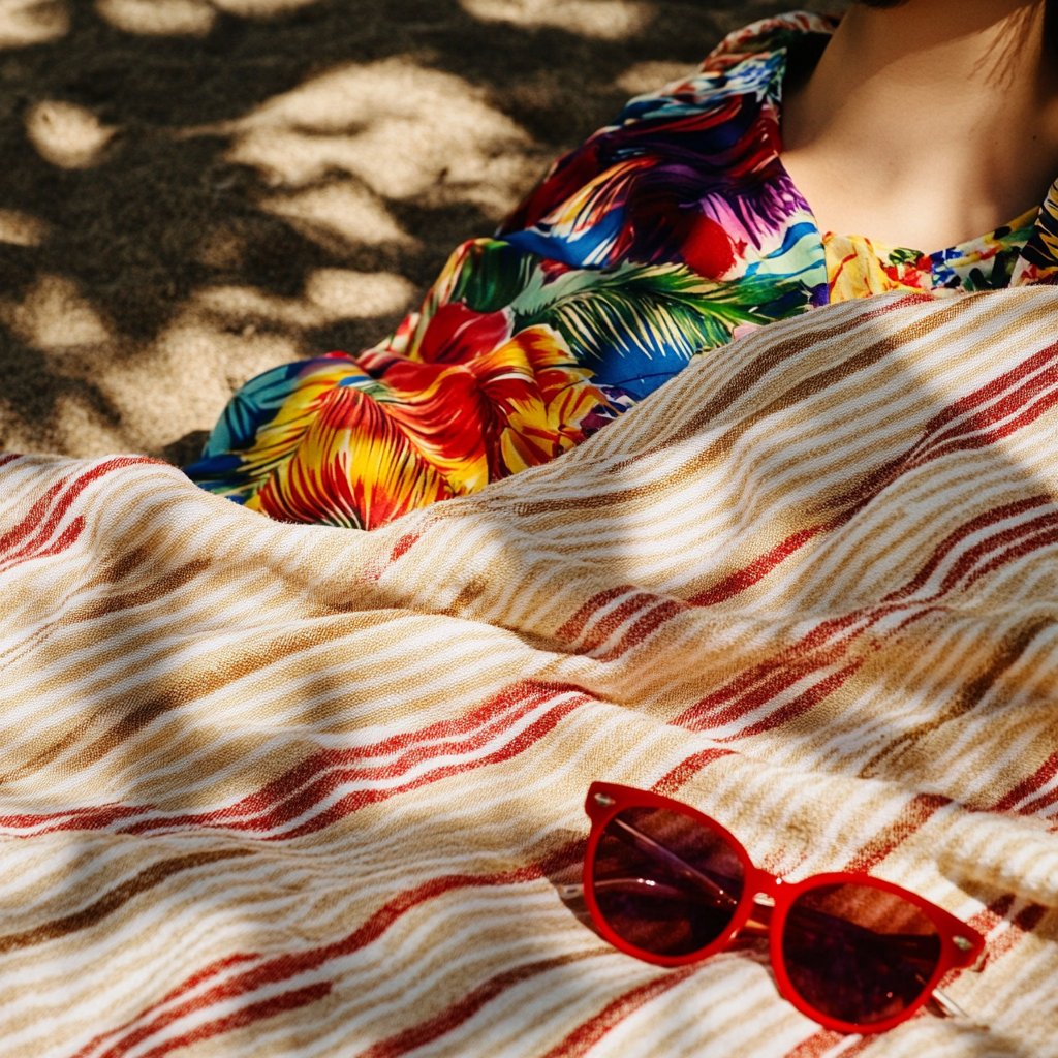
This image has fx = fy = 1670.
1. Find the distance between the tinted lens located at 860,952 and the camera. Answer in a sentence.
Along the camera's viewing axis, the tinted lens located at 860,952 is 565 mm out.
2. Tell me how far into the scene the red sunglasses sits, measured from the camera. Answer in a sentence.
From where the picture was taken, the red sunglasses are about 578 mm away.
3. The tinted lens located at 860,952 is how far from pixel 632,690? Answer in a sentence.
Going straight from pixel 632,690 to the tinted lens located at 860,952 covers 146 mm.
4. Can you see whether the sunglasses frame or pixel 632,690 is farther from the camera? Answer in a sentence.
Out of the sunglasses frame and pixel 632,690, the one further from the camera is pixel 632,690.
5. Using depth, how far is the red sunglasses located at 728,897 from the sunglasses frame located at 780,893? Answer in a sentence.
From the red sunglasses located at 728,897 to the sunglasses frame located at 780,893 it is 18 mm.
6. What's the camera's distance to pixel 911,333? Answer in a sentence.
Judging by eye, pixel 911,333 is 753 mm from the camera.
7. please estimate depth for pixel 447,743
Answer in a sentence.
Pixel 447,743 lies at roughly 658 mm from the camera.
